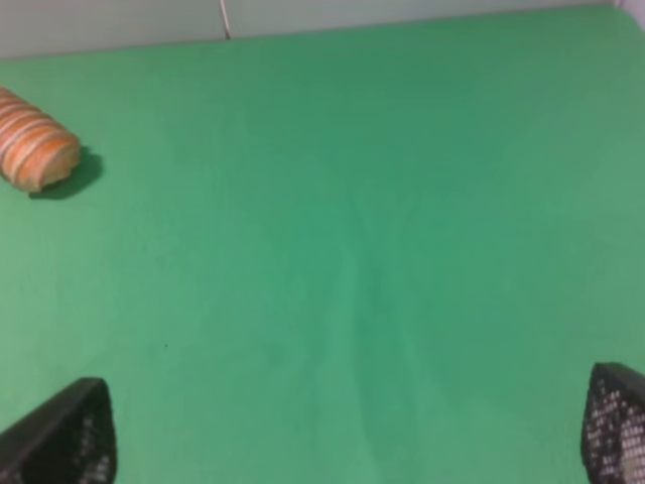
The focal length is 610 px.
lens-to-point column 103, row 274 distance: 46cm
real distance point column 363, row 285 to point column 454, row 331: 7cm
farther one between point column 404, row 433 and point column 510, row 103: point column 510, row 103
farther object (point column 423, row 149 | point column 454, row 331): point column 423, row 149
